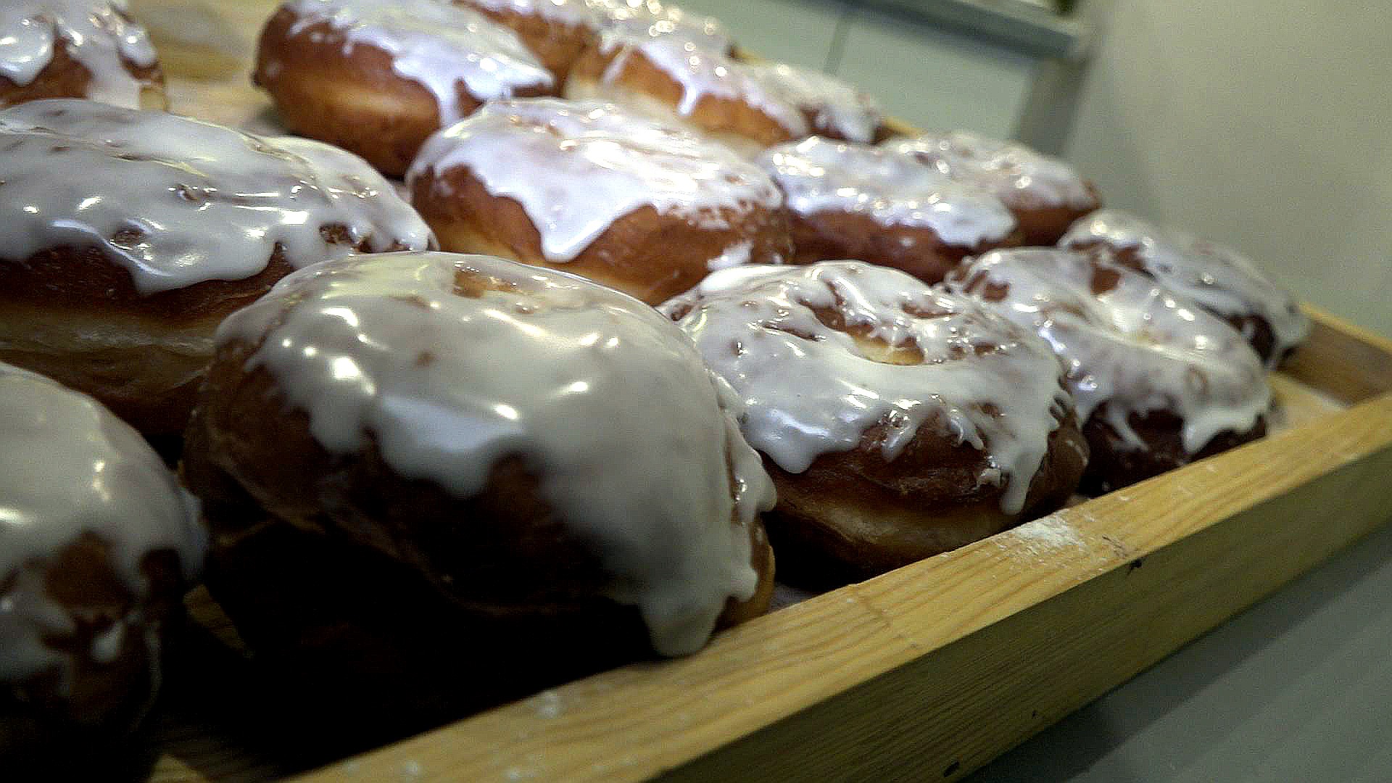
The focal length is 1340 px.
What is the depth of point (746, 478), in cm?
25.6
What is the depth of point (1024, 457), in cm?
30.9
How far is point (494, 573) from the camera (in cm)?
22.3
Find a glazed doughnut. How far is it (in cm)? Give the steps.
Location: (468, 480)
Edge pixels: (188, 446), (756, 517)
Span in pixels = sqrt((756 - 188)**2 + (517 - 446)**2) = 572 px
True span ~ 9.8 cm
Depth = focal length * true span / span in pixels = 1340 * 9.8 / 572 = 23.0 cm
